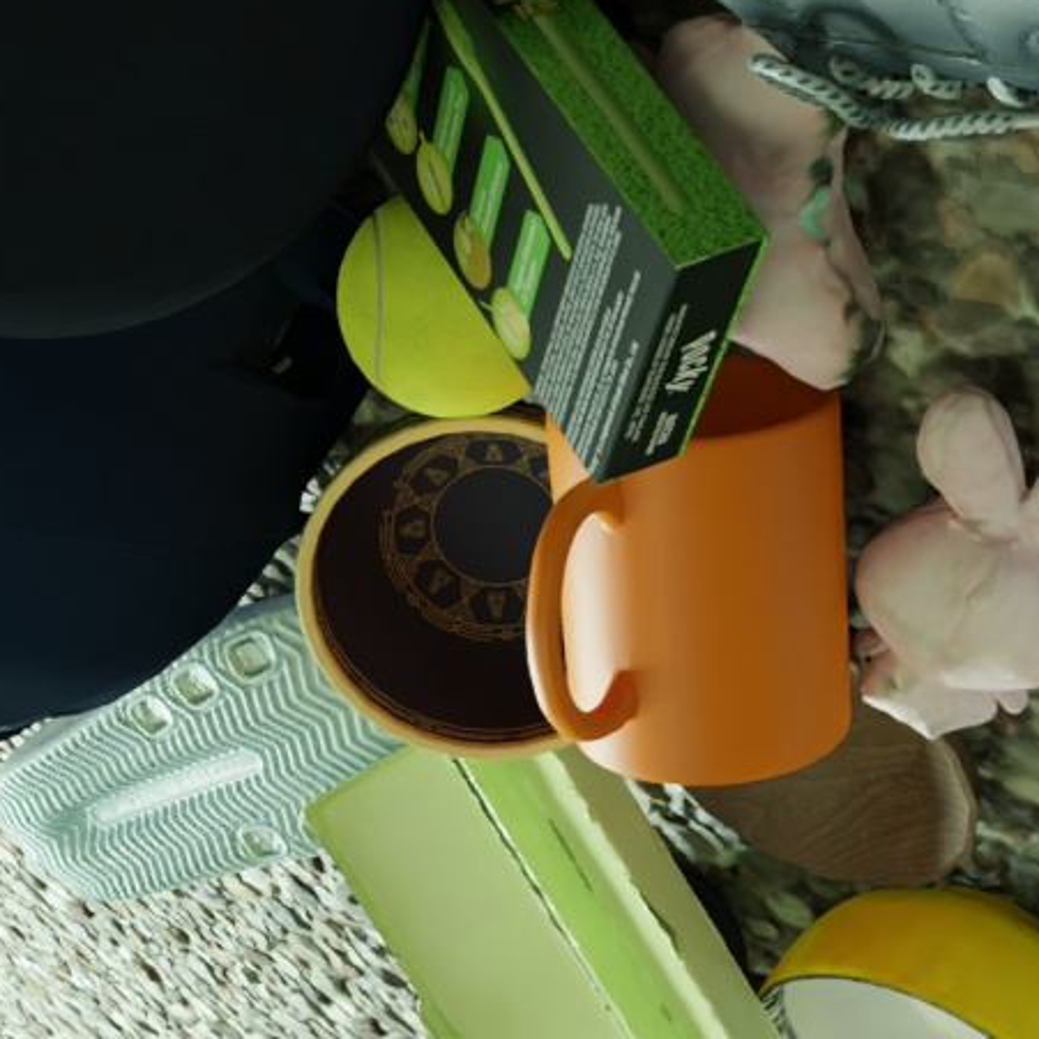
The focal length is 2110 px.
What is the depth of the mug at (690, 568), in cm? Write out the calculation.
Edges: (727, 356), (727, 787)
Physical span ≈ 11.4 cm
Span in the image = 787 − 356 = 431 px
Depth = focal length × physical span / span in the image = 2110 × 11.4 / 431 = 55.8 cm
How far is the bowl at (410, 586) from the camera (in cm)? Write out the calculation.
Edges: (435, 420), (437, 753)
Physical span ≈ 10.3 cm
Span in the image = √((437 − 435)² + (753 − 420)²) = 333 px
Depth = focal length × physical span / span in the image = 2110 × 10.3 / 333 = 65.3 cm
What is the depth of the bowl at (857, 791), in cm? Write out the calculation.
Edges: (689, 789), (975, 823)
Physical span ≈ 9.1 cm
Span in the image = √((975 − 689)² + (823 − 789)²) = 288 px
Depth = focal length × physical span / span in the image = 2110 × 9.1 / 288 = 66.7 cm
